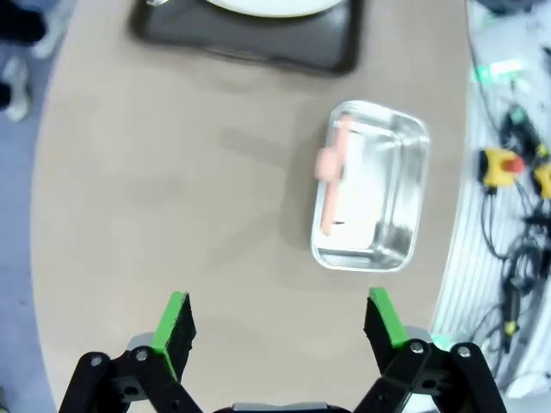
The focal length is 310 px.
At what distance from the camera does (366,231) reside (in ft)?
1.29

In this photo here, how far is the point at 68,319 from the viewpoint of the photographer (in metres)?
0.34

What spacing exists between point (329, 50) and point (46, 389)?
6.337 ft

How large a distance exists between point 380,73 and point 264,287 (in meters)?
0.32

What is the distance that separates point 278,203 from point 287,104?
12.0cm

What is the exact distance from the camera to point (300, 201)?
37.6cm

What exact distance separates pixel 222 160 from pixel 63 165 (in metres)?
0.20

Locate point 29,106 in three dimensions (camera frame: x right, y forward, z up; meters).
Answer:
(-1.079, 1.018, 0.464)

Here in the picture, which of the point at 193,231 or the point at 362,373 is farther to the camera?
the point at 362,373

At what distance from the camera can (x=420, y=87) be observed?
388 mm

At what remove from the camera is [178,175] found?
34.8cm

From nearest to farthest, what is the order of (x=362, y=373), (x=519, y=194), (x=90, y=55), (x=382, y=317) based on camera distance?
(x=382, y=317) → (x=90, y=55) → (x=362, y=373) → (x=519, y=194)

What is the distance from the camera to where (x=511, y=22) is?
42.8cm

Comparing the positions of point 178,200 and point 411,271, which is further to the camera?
point 411,271

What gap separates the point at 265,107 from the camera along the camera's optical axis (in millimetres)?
357

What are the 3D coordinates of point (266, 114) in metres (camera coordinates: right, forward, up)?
(-0.010, 0.358, 0.114)

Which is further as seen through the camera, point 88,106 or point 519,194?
point 519,194

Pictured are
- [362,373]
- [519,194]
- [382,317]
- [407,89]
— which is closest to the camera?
[382,317]

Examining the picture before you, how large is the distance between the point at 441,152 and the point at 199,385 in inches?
18.82

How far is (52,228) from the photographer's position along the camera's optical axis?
0.33m

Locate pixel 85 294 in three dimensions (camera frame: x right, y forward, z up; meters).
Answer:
(-0.243, 0.341, -0.107)

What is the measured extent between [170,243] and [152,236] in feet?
0.08

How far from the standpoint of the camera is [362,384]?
427 millimetres
